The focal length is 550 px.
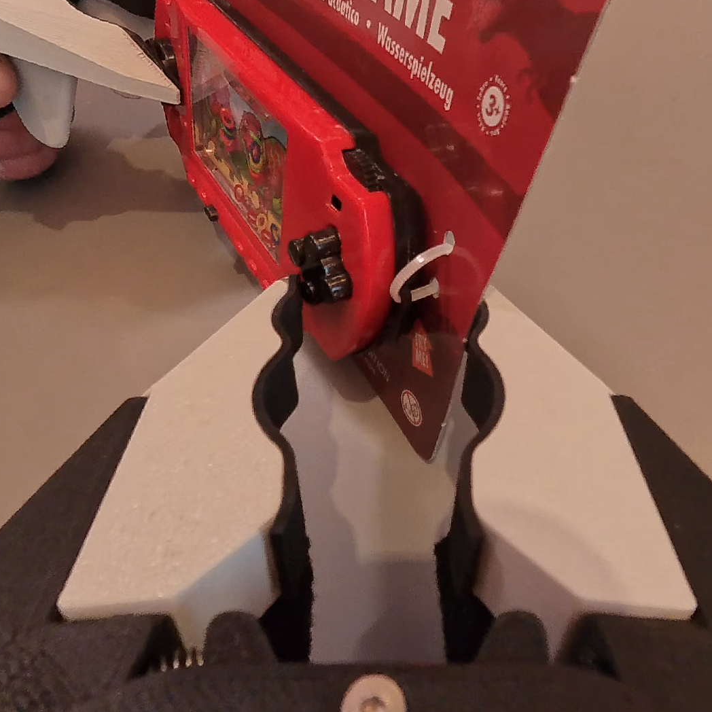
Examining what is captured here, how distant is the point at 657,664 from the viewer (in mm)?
57

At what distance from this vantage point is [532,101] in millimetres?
89

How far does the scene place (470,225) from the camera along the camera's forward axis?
0.364 ft

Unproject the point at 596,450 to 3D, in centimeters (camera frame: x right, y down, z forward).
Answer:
(3.6, 1.4, 8.1)

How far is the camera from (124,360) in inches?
9.00

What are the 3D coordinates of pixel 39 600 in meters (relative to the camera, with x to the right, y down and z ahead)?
(-0.035, 0.027, 0.065)

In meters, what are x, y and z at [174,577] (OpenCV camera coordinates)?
(-0.021, 0.026, 0.067)

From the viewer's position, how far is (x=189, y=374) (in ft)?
0.324

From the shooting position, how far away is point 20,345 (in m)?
0.247

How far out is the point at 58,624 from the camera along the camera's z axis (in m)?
0.063

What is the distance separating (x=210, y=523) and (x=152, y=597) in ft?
0.035

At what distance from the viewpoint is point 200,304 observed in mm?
231

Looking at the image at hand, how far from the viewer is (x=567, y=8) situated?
0.078 m
